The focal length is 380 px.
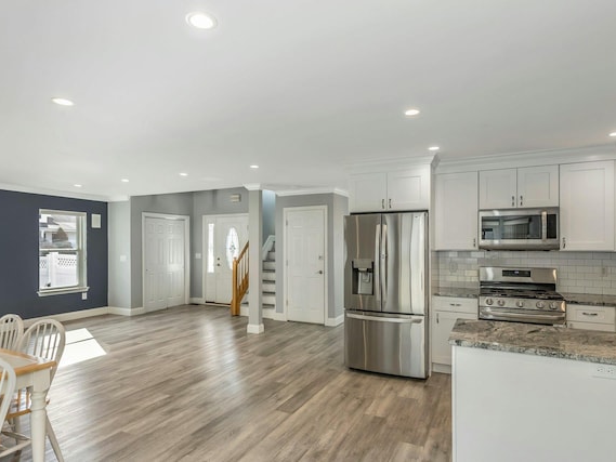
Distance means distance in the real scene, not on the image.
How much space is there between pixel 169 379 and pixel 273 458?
6.43 feet

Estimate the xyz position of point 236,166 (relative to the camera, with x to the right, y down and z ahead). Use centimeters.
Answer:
(-85, -78, 453)

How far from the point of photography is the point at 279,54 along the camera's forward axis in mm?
1857

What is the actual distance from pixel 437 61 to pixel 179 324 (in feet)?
20.8

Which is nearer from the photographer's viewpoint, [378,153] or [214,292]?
[378,153]

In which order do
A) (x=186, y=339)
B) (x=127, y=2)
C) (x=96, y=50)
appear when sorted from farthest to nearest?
1. (x=186, y=339)
2. (x=96, y=50)
3. (x=127, y=2)

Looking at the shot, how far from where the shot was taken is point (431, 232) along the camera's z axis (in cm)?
422

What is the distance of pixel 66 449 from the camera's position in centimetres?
271

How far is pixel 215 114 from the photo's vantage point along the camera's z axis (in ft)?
8.88

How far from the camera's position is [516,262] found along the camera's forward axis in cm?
429

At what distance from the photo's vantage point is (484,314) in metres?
3.91

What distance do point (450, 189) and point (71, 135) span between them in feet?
12.6

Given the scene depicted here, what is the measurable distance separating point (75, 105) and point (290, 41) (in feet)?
5.49

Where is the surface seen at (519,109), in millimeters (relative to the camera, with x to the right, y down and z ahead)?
(1480, -850, 2643)

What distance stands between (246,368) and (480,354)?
10.1 feet

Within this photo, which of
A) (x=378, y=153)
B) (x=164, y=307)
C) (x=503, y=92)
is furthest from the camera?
(x=164, y=307)

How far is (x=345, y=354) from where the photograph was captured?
4384mm

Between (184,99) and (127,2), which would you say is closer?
(127,2)

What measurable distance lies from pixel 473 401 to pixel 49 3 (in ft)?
8.75

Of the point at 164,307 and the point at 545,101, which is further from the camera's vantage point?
the point at 164,307

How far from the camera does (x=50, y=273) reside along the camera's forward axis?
271 inches

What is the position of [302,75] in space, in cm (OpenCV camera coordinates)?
(-3, -86, 208)

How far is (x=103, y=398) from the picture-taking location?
3.59 metres
